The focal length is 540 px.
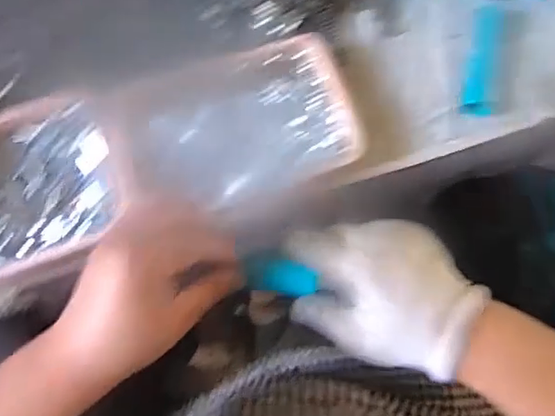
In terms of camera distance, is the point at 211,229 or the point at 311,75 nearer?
the point at 211,229

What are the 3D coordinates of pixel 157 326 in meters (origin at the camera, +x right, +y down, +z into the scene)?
(-0.067, 0.066, 0.333)

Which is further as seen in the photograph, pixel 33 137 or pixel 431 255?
pixel 33 137

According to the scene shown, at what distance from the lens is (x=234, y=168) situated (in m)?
0.487

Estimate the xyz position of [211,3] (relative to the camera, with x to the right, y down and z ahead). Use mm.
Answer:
(-63, -201, 514)

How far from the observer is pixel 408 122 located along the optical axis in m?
0.528

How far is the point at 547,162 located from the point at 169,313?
0.407 meters

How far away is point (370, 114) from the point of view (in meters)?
0.533

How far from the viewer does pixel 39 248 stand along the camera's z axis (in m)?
0.474

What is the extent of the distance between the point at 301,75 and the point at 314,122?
4.8 cm

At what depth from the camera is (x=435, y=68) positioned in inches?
21.41

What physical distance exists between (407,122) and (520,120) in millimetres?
110

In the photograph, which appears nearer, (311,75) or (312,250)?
(312,250)

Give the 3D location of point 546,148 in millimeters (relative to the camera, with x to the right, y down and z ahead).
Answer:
(271, -61, 522)

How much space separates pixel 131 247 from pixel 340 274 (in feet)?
0.430

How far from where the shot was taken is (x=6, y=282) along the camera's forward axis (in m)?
0.461

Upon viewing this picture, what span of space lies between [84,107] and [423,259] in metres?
0.331

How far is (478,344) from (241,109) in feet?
0.910

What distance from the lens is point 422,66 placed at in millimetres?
547

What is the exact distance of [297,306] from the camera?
0.390 metres

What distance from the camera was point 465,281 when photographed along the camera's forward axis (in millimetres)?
368
